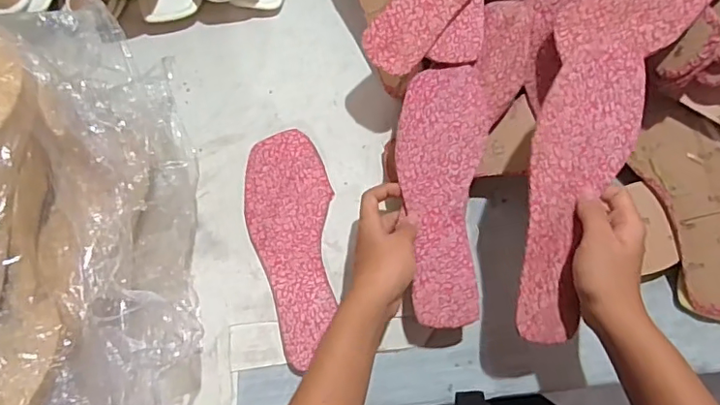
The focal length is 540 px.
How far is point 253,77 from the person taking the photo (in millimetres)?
617

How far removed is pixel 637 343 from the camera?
15.18 inches

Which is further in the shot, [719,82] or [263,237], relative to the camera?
[263,237]

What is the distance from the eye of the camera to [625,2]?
0.45m

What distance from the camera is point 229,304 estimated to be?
21.47 inches

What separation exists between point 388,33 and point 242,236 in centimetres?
25.1

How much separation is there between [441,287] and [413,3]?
0.26 m

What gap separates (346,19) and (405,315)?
0.34m

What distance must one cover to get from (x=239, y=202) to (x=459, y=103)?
0.821 feet

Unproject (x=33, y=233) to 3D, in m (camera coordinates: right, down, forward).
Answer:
(-0.273, 0.025, 0.455)

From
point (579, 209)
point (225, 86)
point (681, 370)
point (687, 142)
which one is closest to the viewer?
point (681, 370)

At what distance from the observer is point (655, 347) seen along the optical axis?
38.3 cm

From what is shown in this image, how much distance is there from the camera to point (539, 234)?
0.43 metres

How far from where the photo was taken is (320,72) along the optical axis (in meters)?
0.61

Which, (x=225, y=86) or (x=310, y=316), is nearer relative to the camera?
(x=310, y=316)

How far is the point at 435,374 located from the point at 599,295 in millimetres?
185

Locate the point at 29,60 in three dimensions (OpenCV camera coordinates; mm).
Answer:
(-245, -105, 403)

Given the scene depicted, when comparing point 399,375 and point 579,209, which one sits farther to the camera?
point 399,375

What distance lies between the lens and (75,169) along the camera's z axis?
0.47 meters

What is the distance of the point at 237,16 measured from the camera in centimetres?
63.8

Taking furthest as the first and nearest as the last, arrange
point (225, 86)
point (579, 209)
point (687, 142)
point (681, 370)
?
point (225, 86), point (687, 142), point (579, 209), point (681, 370)

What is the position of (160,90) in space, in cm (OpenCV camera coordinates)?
(-19.6, -11.0, 53.5)

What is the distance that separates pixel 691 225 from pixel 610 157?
0.14 meters
